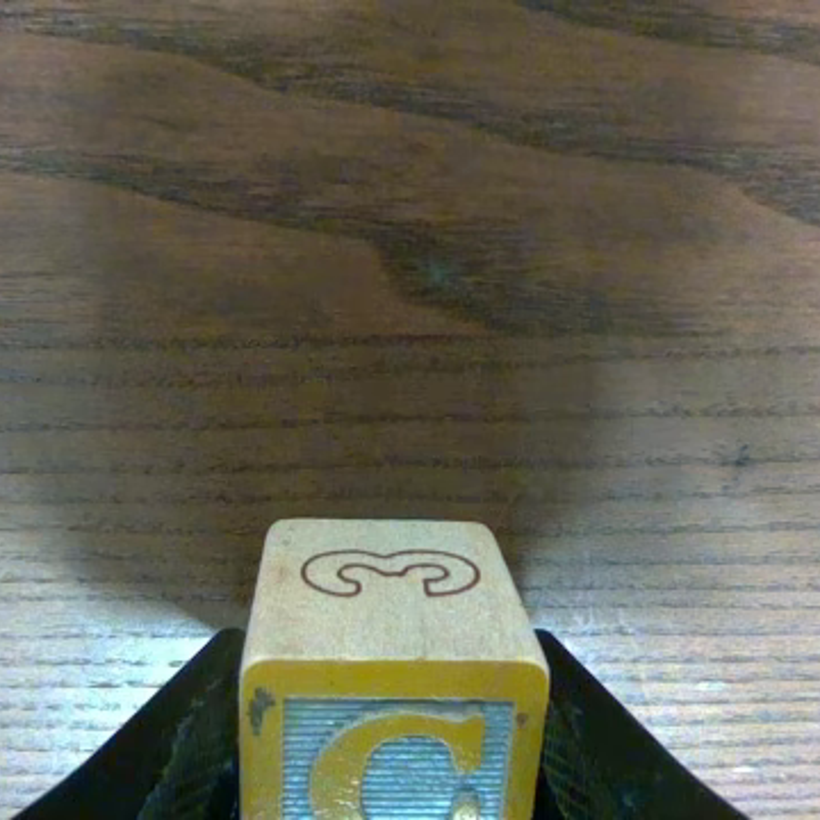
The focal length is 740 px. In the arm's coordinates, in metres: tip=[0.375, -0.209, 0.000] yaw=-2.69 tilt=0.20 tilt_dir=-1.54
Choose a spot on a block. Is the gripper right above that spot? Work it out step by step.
Block: at (395, 668)
Going straight down, the gripper lands at: (369, 672)
Offset right in the image ≈ 0.001 m
Offset up in the image ≈ 0.015 m
Image right, in the arm's axes = (cos(yaw), sin(yaw)) = (cos(-2.69), sin(-2.69)) = (-0.900, -0.436)
Image up, in the arm's axes = (-sin(yaw), cos(yaw)) = (0.436, -0.900)
Move = offset right * image right + offset up * image up = 0.001 * (-0.900, -0.436) + 0.015 * (0.436, -0.900) = (0.006, -0.014) m
Goal = tip + move = (0.375, -0.209) + (0.006, -0.014) = (0.381, -0.223) m
Distance to move = sqrt(0.006^2 + (-0.014)^2) = 0.015 m
Lined up (within 0.02 m)? 0.015 < 0.02, so yes
